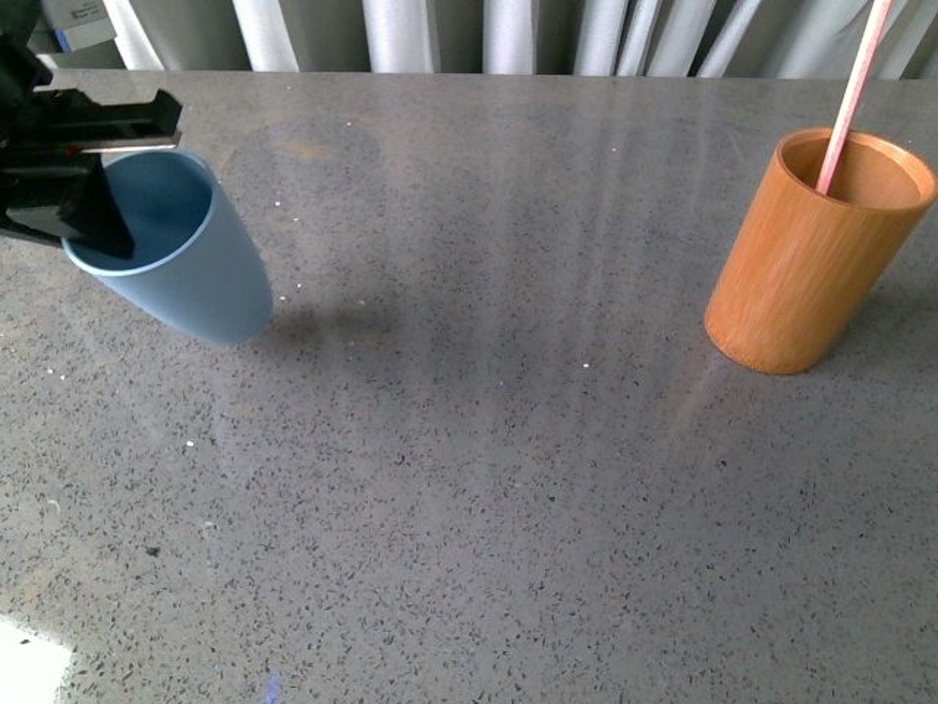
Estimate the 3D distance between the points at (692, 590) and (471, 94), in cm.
53.3
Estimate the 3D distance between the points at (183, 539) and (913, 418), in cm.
44.6
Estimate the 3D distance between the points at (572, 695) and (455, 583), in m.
0.07
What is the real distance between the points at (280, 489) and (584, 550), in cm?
17.3
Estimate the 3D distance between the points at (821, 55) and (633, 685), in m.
0.67
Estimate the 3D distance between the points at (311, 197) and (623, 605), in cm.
40.0
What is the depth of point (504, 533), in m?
0.31
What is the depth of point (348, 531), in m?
0.31
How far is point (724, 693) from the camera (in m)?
0.27
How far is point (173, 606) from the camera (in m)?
0.29
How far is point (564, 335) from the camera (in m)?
0.41
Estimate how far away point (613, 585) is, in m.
0.29
